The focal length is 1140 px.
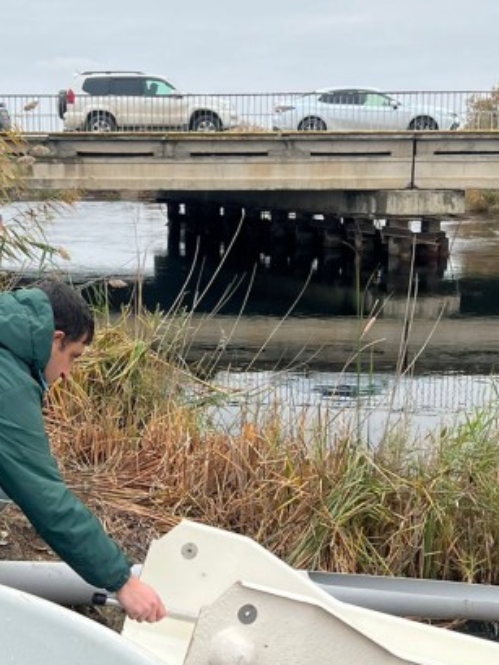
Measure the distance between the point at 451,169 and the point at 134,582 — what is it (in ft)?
70.6

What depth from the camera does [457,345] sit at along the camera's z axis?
1680 centimetres

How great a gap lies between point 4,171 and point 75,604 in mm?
5798

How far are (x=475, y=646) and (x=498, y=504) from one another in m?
3.05

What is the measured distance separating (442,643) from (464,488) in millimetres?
3076

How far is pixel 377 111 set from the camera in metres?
30.7

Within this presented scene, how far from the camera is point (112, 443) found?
609cm

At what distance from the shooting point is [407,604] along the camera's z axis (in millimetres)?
3431

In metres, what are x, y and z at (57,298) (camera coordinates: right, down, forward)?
(-0.48, -0.09, 2.86)

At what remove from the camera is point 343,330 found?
18.4 metres

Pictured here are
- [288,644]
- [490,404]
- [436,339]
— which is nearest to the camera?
[288,644]

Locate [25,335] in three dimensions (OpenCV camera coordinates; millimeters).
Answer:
(-544, 8, 2748)

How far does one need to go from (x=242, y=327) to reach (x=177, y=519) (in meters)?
13.4

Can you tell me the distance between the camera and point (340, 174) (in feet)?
75.2

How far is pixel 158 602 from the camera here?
262 cm

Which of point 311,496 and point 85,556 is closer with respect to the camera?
point 85,556

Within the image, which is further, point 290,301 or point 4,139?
point 290,301

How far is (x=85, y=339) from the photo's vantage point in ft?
9.45

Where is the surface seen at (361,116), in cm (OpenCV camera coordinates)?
(295, -570, 3052)

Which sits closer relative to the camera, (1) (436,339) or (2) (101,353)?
(2) (101,353)

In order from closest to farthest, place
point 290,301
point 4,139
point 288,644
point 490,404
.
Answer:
point 288,644, point 490,404, point 4,139, point 290,301

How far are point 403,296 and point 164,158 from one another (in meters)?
5.42

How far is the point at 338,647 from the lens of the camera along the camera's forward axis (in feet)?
7.50
